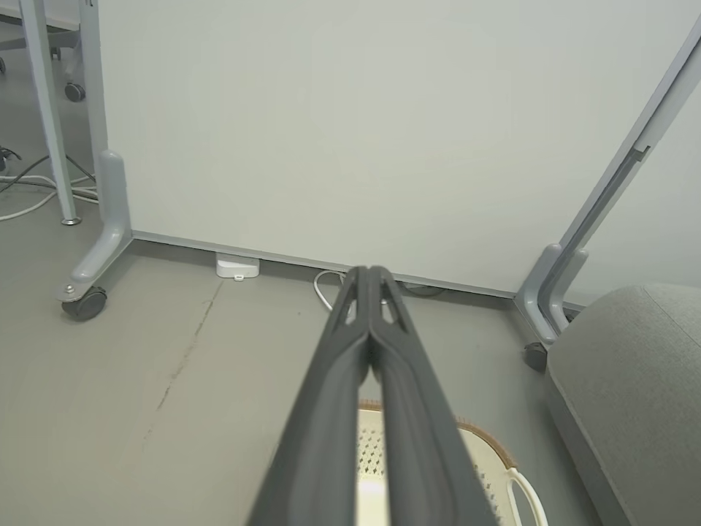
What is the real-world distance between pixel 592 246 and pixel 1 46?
2544 millimetres

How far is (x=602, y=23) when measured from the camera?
1.780ft

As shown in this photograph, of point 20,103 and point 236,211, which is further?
point 20,103

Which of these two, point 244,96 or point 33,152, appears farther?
point 33,152

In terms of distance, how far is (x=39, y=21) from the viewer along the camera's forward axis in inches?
25.87

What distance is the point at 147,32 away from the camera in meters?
0.561

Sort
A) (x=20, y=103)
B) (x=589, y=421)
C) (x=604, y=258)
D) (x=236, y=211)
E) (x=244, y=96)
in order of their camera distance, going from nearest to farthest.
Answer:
1. (x=589, y=421)
2. (x=244, y=96)
3. (x=236, y=211)
4. (x=604, y=258)
5. (x=20, y=103)

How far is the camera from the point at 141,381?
1.961 feet

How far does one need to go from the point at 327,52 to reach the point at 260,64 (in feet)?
0.373

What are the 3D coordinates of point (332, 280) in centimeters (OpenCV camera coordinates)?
(-4.2, 4.2, 90.6)

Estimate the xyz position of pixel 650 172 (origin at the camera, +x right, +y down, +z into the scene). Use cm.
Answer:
(65.3, -19.7, 70.2)

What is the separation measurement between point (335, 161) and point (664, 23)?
631 millimetres

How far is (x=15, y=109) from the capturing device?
4.268ft

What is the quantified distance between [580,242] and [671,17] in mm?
466

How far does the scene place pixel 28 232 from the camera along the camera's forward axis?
32.12 inches

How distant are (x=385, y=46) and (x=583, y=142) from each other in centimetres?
43.5

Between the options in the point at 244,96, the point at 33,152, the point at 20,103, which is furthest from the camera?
the point at 20,103

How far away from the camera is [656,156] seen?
0.681m

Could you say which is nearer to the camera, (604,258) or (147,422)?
(147,422)

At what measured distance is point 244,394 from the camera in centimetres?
62.0

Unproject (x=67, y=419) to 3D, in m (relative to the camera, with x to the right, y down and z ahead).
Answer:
(-0.405, 0.225, 0.530)

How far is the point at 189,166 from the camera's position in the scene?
2.274 feet

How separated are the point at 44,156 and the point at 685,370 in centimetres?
155.1
